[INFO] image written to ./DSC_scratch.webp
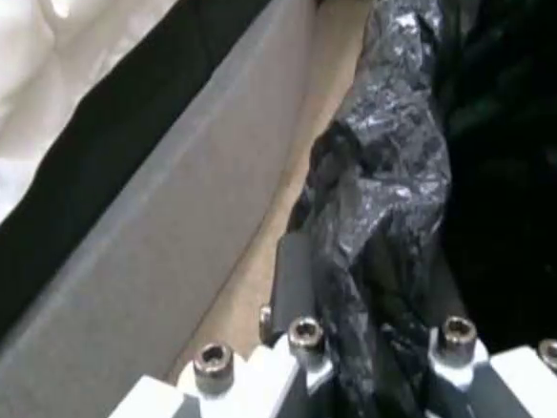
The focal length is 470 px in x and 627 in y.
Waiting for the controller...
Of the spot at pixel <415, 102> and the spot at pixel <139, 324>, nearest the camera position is the spot at pixel <415, 102>.
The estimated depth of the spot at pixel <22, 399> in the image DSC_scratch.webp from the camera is 410 millimeters.
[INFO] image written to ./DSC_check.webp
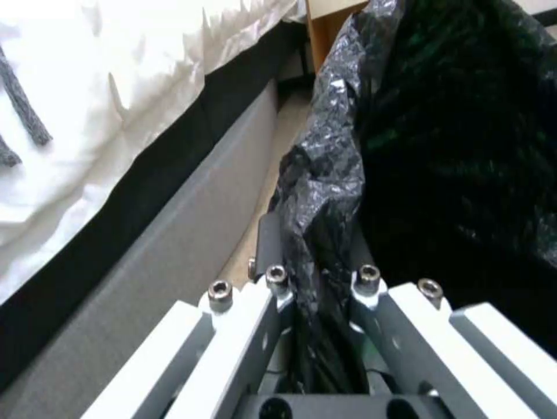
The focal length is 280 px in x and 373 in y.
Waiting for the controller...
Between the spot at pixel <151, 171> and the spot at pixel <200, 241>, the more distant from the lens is the spot at pixel <200, 241>.
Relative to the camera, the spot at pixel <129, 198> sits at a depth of 450 millimeters.
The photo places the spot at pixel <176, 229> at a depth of 532 millimeters.
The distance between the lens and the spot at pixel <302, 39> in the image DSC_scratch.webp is 941 millimeters.
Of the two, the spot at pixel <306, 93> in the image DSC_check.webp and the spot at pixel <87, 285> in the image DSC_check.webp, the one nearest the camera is the spot at pixel <87, 285> in the image DSC_check.webp.
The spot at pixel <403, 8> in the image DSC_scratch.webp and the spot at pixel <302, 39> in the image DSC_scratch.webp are 851 millimeters apart.
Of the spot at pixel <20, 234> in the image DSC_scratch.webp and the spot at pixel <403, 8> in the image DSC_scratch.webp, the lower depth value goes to the spot at pixel <403, 8> in the image DSC_scratch.webp.
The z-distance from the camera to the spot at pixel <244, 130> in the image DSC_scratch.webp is 685 millimeters.
